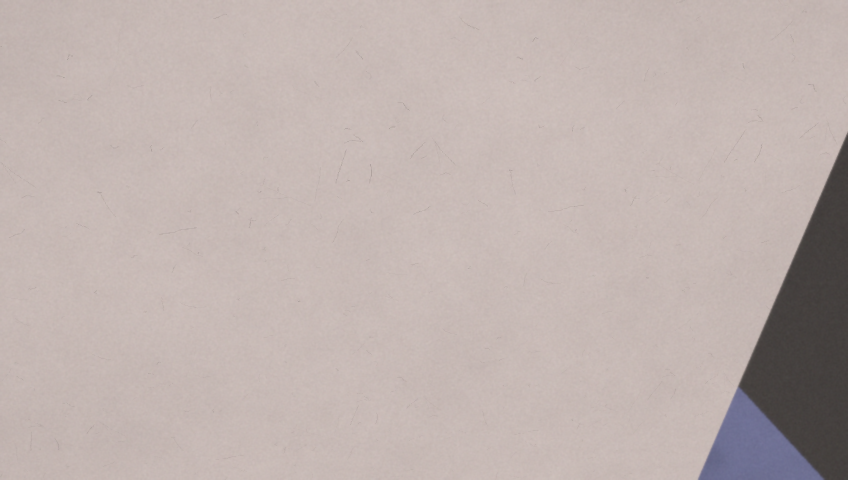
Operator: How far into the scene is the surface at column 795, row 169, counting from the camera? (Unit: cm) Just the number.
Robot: 17.8
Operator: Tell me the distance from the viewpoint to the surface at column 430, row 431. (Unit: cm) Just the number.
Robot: 22.6
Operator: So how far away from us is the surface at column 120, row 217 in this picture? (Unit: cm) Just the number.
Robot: 16.6
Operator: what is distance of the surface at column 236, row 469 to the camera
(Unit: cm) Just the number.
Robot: 22.8
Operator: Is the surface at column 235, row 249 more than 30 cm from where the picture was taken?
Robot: Nope.
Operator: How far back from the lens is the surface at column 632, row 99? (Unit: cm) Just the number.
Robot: 16.1
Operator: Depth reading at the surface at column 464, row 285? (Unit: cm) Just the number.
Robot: 19.0
